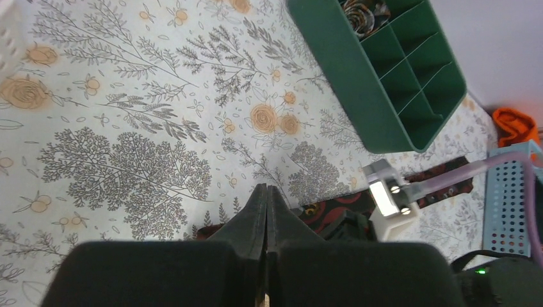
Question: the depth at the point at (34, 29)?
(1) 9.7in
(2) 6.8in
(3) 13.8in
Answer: (1)

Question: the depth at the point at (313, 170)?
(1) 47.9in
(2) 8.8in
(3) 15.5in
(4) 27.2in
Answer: (3)

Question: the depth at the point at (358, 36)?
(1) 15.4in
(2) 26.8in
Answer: (1)

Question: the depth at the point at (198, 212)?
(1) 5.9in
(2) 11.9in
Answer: (2)

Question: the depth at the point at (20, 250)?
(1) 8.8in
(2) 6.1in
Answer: (1)

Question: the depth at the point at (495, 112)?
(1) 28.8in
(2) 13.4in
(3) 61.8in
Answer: (1)

